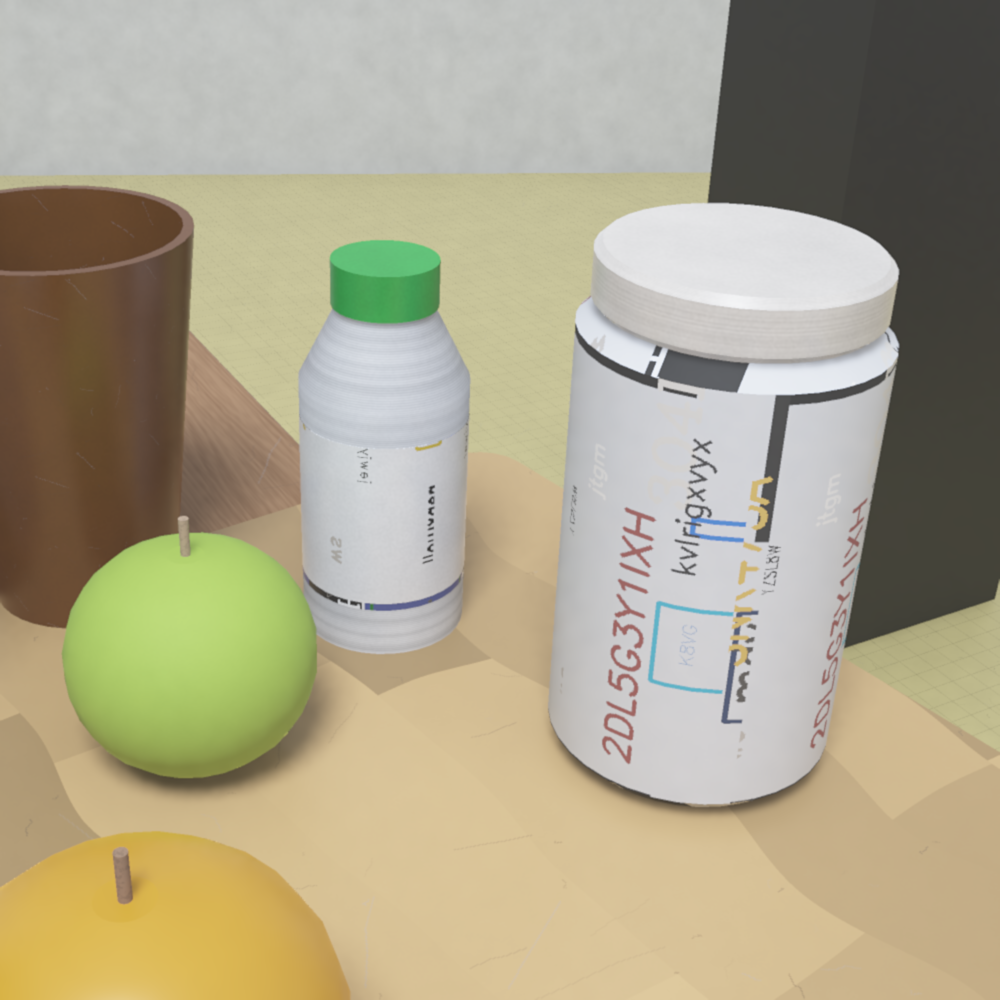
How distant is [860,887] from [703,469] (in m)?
0.11

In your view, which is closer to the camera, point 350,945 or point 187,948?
point 187,948

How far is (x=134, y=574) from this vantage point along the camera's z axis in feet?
1.18

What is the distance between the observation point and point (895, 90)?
131.7 cm

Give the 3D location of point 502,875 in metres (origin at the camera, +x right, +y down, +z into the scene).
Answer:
(0.001, 0.090, 0.354)

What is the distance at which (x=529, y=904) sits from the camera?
0.34m

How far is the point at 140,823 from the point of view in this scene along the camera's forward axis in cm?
36.4

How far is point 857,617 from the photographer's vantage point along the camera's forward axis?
5.343ft

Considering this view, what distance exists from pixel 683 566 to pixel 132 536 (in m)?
0.17

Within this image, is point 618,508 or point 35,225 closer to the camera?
point 618,508

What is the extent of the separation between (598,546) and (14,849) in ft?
0.52

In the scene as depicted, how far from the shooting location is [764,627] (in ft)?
1.14

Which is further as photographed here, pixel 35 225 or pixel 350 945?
pixel 35 225

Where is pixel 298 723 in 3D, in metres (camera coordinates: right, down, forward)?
(-0.055, 0.061, 0.402)

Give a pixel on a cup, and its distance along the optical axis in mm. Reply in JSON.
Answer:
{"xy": [88, 385], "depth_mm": 394}

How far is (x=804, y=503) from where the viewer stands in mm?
332

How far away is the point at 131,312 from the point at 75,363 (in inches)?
0.78

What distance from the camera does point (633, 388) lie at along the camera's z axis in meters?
0.33
